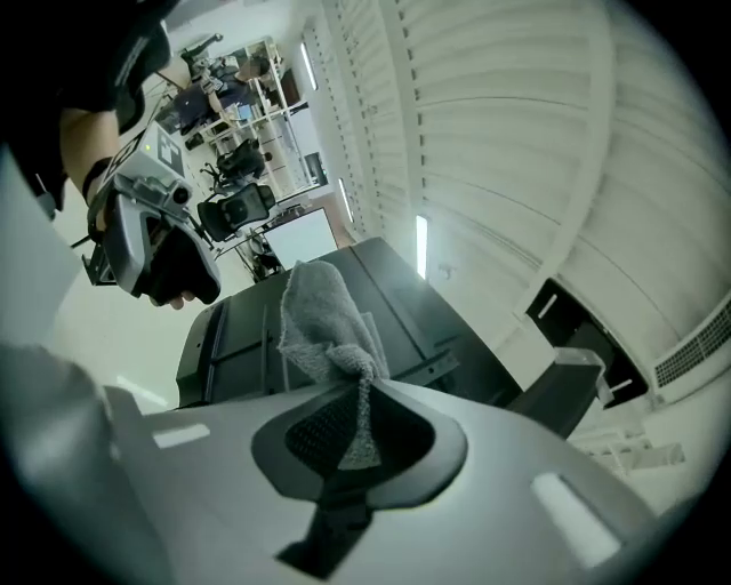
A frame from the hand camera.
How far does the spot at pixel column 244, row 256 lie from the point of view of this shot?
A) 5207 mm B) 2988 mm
B
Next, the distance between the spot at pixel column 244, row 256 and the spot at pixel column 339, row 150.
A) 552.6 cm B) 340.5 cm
B
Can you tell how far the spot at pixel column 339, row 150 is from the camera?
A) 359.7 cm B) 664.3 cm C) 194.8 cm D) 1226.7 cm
A
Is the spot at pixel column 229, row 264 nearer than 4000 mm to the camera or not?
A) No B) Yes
B
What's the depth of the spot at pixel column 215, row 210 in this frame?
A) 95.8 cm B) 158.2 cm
B
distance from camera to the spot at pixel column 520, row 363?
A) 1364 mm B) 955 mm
A
